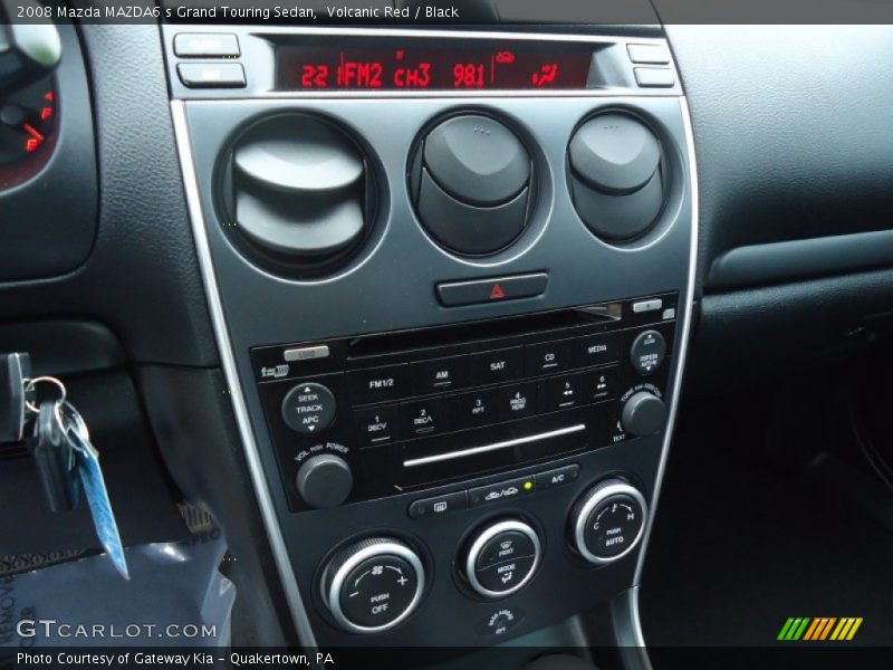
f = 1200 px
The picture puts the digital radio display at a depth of 63.5 centimetres.
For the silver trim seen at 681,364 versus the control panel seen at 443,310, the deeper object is the silver trim.
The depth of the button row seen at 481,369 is 66.2 centimetres.
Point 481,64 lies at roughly 64.6 centimetres from the camera.
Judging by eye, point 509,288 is 65.1 centimetres from the camera.
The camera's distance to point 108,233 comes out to 60.1 centimetres.
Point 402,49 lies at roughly 62.7 centimetres from the camera.
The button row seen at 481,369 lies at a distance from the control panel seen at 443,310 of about 4.4 centimetres.
